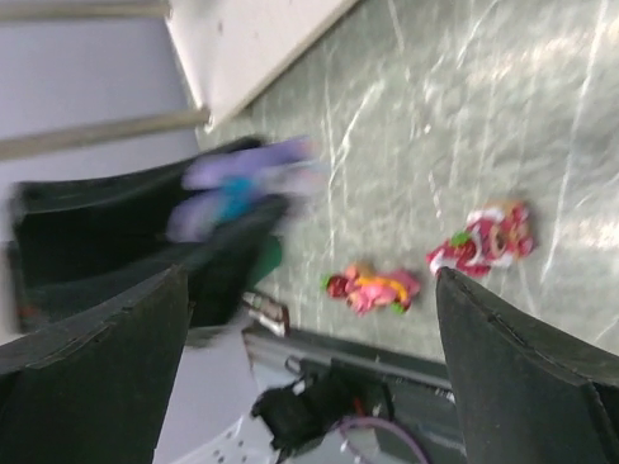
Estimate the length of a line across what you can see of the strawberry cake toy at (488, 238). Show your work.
Physical size ≈ 9.3 cm
Edges: (427, 263), (528, 223)
Size in the image = √((528 − 427)² + (263 − 223)²) = 109 px
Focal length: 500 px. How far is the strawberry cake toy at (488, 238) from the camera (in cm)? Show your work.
Distance = focal length × physical size / size in the image = 500 × 9.3 / 109 = 42.7 cm
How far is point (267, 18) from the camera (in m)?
0.520
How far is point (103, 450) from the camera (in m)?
0.094
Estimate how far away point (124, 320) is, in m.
0.103
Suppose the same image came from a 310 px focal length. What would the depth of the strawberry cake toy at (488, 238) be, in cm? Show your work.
Distance = focal length × physical size / size in the image = 310 × 9.3 / 109 = 26.4 cm
